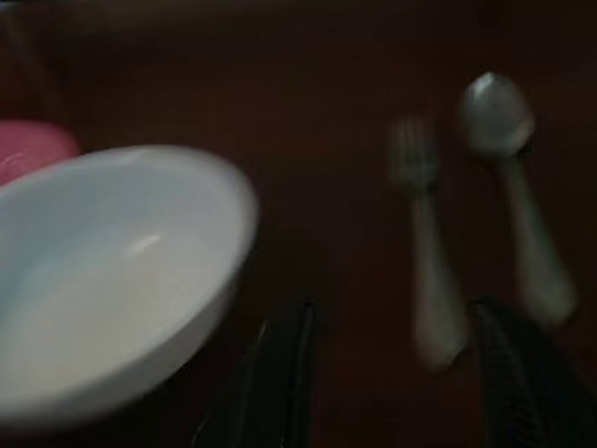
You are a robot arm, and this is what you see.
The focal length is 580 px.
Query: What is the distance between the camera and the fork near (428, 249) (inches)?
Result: approx. 10.8in
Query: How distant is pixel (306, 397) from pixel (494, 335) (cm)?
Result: approx. 3.4cm
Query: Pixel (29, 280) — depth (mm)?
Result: approx. 273mm
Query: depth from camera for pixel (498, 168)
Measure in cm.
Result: approx. 32.0cm
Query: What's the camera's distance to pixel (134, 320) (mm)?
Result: approx. 265mm
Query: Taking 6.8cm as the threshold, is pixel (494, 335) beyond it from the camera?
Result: yes
